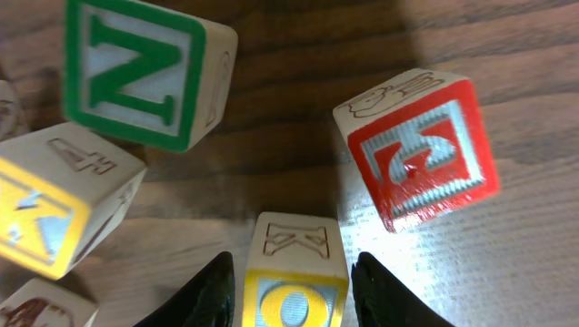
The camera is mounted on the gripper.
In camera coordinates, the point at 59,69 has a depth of 94 mm.
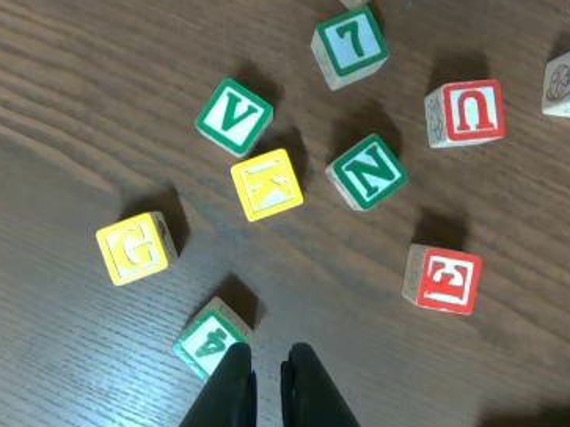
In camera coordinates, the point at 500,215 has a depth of 294 mm.
